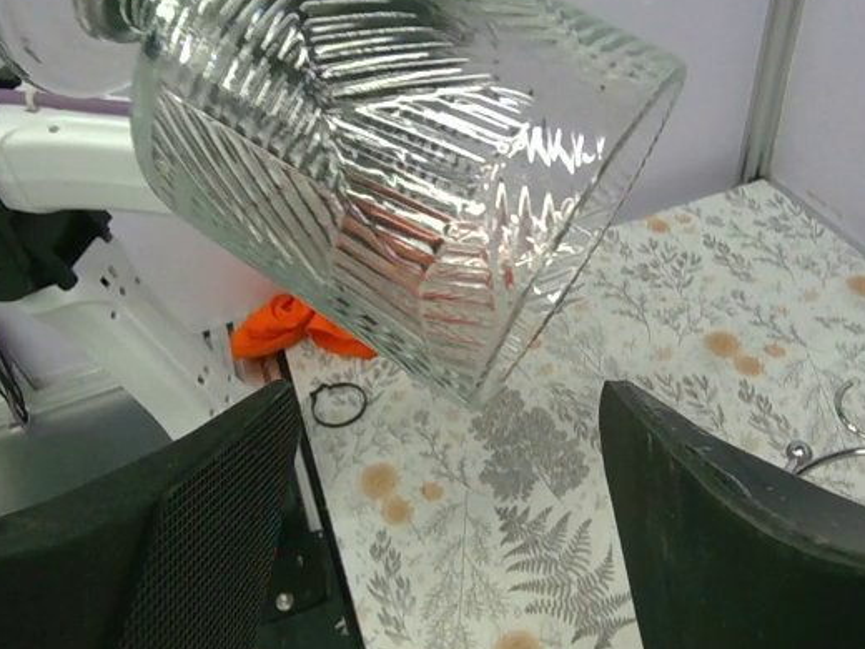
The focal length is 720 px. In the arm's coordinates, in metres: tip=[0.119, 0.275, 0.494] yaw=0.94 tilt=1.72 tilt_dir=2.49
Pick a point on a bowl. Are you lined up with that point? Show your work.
Bowl: at (388, 145)
Where the gripper would land if it went straight down: (448, 391)
Error right in the image ≈ -0.002 m
Error up in the image ≈ -0.010 m, after correcting for the viewing angle (in raw pixels, the point is above the landing spot)
Image right, in the arm's axes = (cos(yaw), sin(yaw)) = (cos(0.94), sin(0.94)) = (0.590, 0.808)
Image up, in the arm's axes = (-sin(yaw), cos(yaw)) = (-0.808, 0.590)
Move = error right × image right + error up × image up = -0.002 × (0.590, 0.808) + (-0.010) × (-0.808, 0.590) = (0.007, -0.008) m
Goal = tip + move = (0.119, 0.275) + (0.007, -0.008) = (0.126, 0.267) m
Distance to move = √(0.007² + (-0.008)²) = 0.011 m
Lined up (within 0.02 m)? 0.011 < 0.02, so yes
